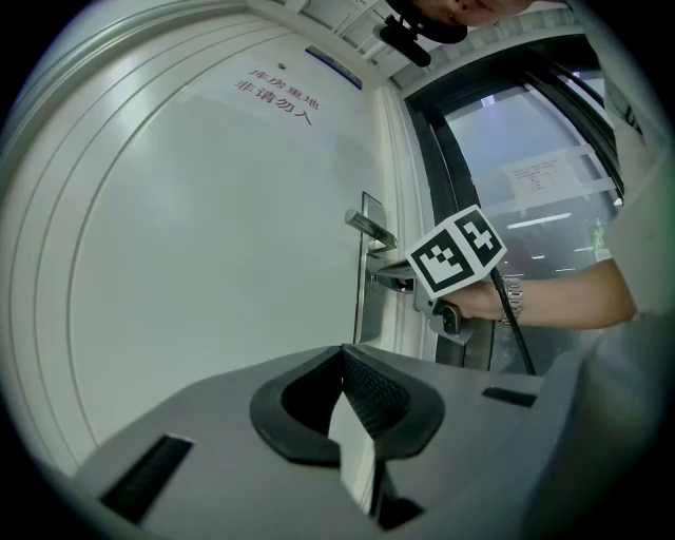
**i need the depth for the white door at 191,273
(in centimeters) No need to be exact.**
About 14 cm

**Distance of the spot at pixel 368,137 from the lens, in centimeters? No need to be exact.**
About 40 cm

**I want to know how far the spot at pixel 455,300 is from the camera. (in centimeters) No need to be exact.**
About 17 cm

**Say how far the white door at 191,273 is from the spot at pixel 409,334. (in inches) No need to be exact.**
About 16 in

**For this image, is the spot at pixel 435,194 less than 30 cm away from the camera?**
No

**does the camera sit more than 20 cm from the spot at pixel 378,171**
Yes

